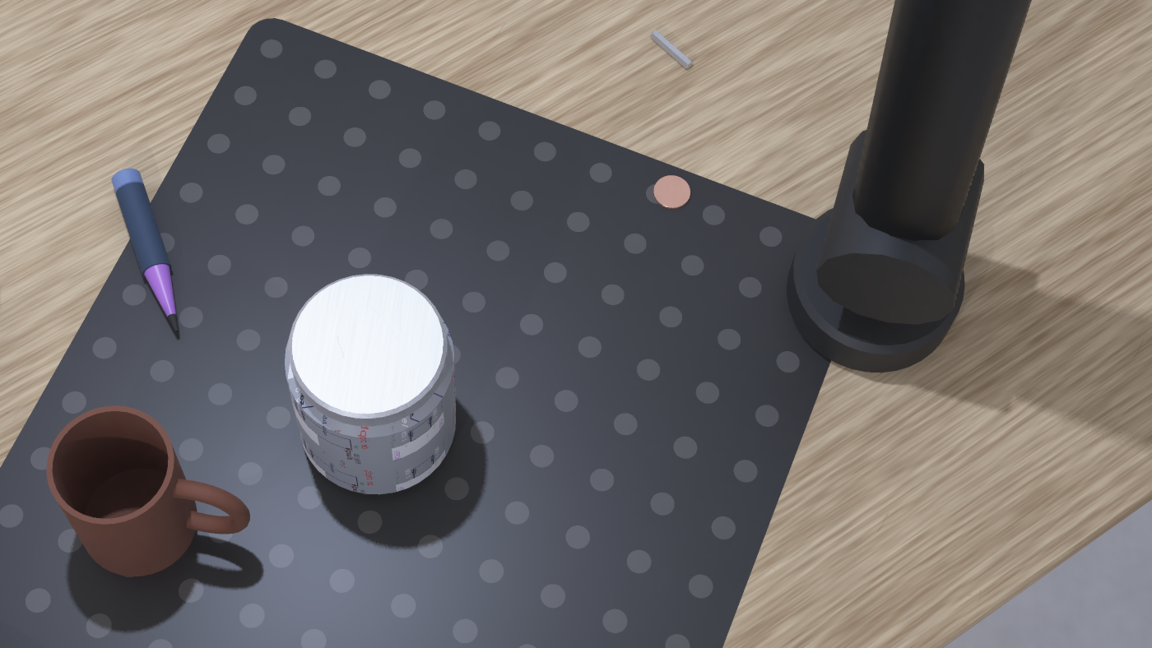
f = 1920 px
Operator: The mug at x=121, y=480 is less than 230 centimetres from camera, true?
Robot: Yes
Operator: Quick one: depth of the jar at x=372, y=383?
Robot: Around 98.8 centimetres
Operator: How far does the surface at x=454, y=414 lie from the point of view of this shot?
Robot: Around 107.3 centimetres
Operator: Let me know the depth of the coin at x=671, y=192.
Robot: Around 117.2 centimetres
Operator: depth of the surface at x=359, y=263
Robot: Around 114.4 centimetres
Operator: Is the surface at x=895, y=363 more distant from the camera than 280 centimetres?
Robot: No
Operator: If I'm looking through this camera, how far away is the surface at x=725, y=622?
Robot: Around 106.4 centimetres
Operator: Checking: how far is the mug at x=121, y=480 from the surface at x=359, y=263?
Robot: Around 18.9 centimetres
